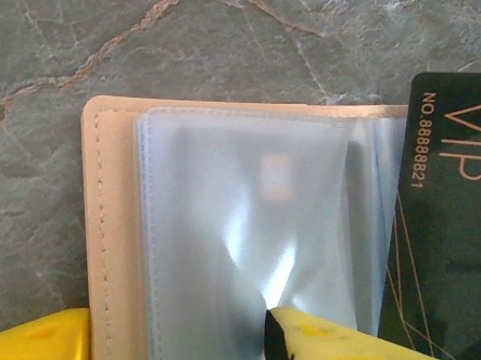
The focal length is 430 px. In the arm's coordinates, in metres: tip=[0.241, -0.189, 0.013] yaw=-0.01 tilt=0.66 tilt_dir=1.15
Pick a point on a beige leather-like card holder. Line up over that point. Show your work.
Beige leather-like card holder: at (108, 271)
Spot straight below the gripper: (183, 332)
Error right in the image ≈ -0.017 m
Error up in the image ≈ 0.014 m
Image right, in the arm's axes = (cos(yaw), sin(yaw)) = (cos(-0.01), sin(-0.01)) = (1.000, -0.010)
Image up, in the arm's axes = (-sin(yaw), cos(yaw)) = (0.010, 1.000)
Move = error right × image right + error up × image up = -0.017 × (1.000, -0.010) + 0.014 × (0.010, 1.000) = (-0.017, 0.014) m
Target = tip + move = (0.241, -0.189) + (-0.017, 0.014) = (0.224, -0.175) m
Distance to move = √((-0.017)² + 0.014²) = 0.022 m
Lined up already (within 0.02 m)? 0.022 ≥ 0.02, so no
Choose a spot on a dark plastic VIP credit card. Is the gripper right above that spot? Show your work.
Dark plastic VIP credit card: at (460, 239)
Spot straight below the gripper: (183, 332)
Error right in the image ≈ 0.065 m
Error up in the image ≈ 0.019 m
Image right, in the arm's axes = (cos(yaw), sin(yaw)) = (cos(-0.01), sin(-0.01)) = (1.000, -0.010)
Image up, in the arm's axes = (-sin(yaw), cos(yaw)) = (0.010, 1.000)
Move = error right × image right + error up × image up = 0.065 × (1.000, -0.010) + 0.019 × (0.010, 1.000) = (0.065, 0.018) m
Target = tip + move = (0.241, -0.189) + (0.065, 0.018) = (0.306, -0.171) m
Distance to move = √(0.065² + 0.018²) = 0.067 m
Lined up (within 0.02 m)? 0.067 ≥ 0.02, so no
